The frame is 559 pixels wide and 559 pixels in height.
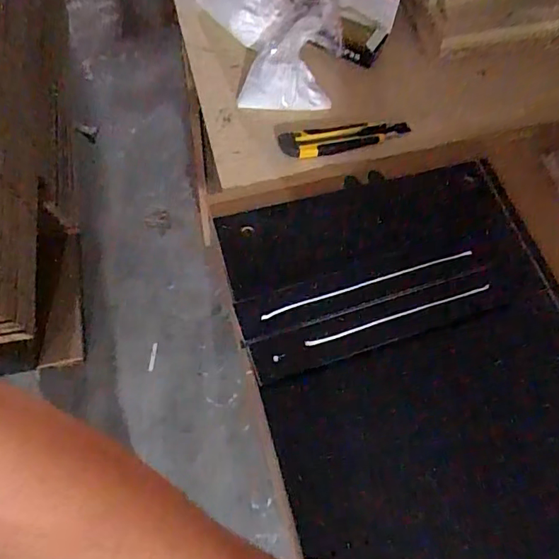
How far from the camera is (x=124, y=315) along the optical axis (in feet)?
4.880

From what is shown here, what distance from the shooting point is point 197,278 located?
151.0 cm

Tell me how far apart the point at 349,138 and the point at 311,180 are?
0.260 ft

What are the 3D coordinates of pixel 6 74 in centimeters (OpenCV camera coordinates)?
(-60.6, -45.4, 110.0)

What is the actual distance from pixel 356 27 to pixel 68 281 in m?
1.059

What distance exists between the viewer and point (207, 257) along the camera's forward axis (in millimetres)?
1528

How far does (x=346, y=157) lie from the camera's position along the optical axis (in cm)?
67.0

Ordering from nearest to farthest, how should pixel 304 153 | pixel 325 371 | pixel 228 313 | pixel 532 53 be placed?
pixel 325 371 → pixel 304 153 → pixel 532 53 → pixel 228 313

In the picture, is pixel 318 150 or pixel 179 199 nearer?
pixel 318 150

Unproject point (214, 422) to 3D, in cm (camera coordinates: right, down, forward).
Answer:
(-17.4, 38.0, 131.7)

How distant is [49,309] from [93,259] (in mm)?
213

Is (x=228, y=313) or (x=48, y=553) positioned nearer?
(x=48, y=553)

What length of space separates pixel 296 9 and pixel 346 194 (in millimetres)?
291

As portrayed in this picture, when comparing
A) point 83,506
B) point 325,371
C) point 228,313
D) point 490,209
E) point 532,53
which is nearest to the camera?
point 83,506

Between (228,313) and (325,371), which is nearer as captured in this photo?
(325,371)

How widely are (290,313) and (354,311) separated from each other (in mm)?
70

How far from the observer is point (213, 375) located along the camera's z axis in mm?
1354

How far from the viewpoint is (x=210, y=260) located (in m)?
1.524

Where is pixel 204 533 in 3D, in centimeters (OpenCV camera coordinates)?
(-5.4, 18.2, 35.5)

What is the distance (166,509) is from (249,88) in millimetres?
552

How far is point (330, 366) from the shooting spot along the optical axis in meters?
0.518

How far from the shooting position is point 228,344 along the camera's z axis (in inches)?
54.61

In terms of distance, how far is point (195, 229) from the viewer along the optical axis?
5.000 feet
